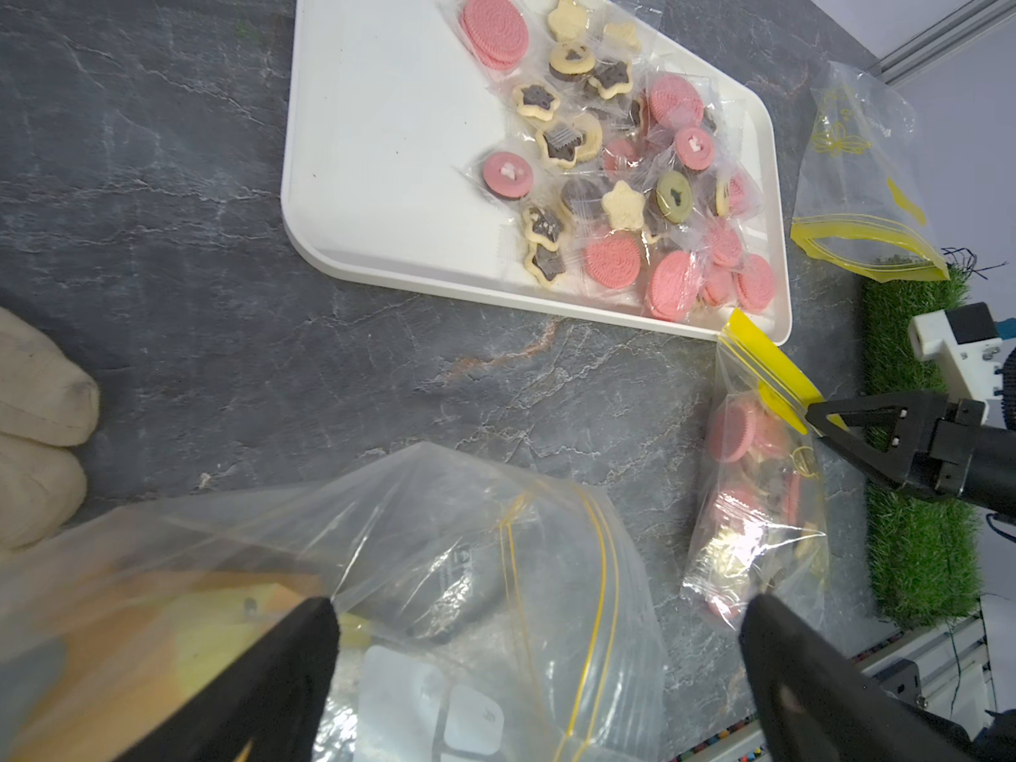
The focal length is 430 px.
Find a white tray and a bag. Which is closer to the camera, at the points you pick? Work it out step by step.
White tray: at (394, 107), depth: about 24.2 cm
Bag: at (859, 217), depth: about 42.0 cm
Depths: 24.2 < 42.0
Closer: white tray
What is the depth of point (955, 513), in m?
0.456
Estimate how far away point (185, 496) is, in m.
0.181
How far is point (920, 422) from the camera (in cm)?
29.0
